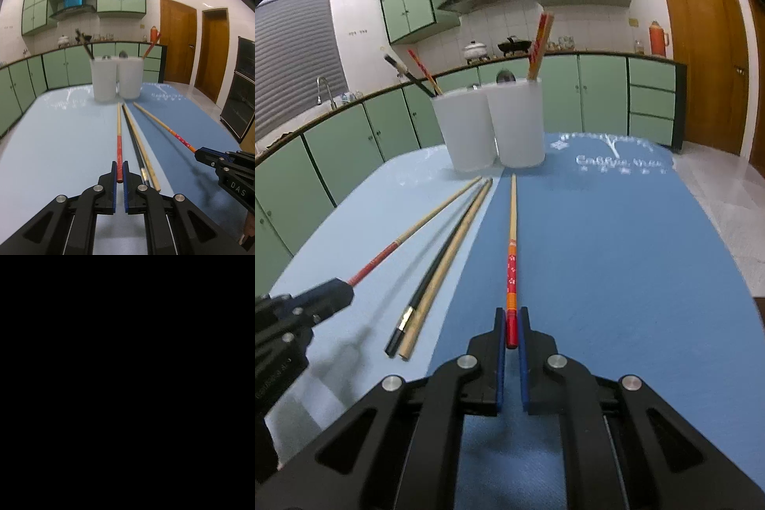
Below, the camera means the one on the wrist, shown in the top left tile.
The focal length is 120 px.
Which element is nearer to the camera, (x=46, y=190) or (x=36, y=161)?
(x=46, y=190)

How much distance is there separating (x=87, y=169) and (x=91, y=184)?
0.086 ft

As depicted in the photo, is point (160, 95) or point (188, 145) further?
point (160, 95)

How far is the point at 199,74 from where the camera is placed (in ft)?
7.268

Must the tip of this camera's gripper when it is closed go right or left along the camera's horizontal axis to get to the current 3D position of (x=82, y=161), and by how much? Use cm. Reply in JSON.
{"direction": "left", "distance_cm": 6.2}

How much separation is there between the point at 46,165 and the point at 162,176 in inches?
7.24

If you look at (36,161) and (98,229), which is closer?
(98,229)

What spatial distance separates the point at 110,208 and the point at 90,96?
35.9 centimetres

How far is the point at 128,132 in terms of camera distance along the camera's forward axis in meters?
0.236

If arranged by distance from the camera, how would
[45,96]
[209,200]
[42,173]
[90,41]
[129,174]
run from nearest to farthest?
[129,174] < [209,200] < [42,173] < [45,96] < [90,41]

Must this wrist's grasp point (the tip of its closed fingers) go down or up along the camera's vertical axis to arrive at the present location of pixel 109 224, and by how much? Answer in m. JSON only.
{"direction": "down", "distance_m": 0.069}

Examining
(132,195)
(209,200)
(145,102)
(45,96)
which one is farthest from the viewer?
(45,96)

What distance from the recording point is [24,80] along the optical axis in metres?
1.111

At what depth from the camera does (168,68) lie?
2.312 m

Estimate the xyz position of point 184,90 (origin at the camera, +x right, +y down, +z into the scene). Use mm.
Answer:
(1085, -704, 2047)

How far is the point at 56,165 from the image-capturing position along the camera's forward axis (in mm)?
161

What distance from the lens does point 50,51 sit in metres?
1.411

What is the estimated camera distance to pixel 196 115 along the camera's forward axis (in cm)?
31.1

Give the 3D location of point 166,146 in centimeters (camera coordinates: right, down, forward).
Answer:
(7.2, 3.5, 20.9)

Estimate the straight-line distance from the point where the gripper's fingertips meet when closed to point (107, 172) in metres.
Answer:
0.045

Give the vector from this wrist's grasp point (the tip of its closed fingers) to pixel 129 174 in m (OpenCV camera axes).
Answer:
(0.011, -0.002, -0.034)

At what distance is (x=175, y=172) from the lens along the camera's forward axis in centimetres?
16.6

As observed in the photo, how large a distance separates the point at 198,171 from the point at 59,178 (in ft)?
0.719

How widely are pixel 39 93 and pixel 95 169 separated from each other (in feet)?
6.873

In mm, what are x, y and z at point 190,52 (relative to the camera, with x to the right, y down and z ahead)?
(1440, -1697, 2040)

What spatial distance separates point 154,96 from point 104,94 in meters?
0.165

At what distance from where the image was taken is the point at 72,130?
0.231 m
